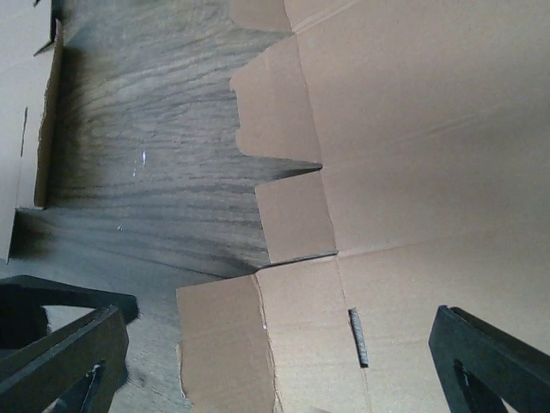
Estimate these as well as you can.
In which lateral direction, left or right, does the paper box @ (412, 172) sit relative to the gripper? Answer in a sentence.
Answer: To reach the paper box @ (412, 172), the hand has to go right.
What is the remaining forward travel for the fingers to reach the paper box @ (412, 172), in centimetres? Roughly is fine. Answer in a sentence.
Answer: Looking down the gripper's axis, the fingertips are behind the paper box @ (412, 172) by 9 centimetres.
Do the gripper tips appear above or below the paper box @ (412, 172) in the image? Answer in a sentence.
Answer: In the image, the gripper tips are below the paper box @ (412, 172).
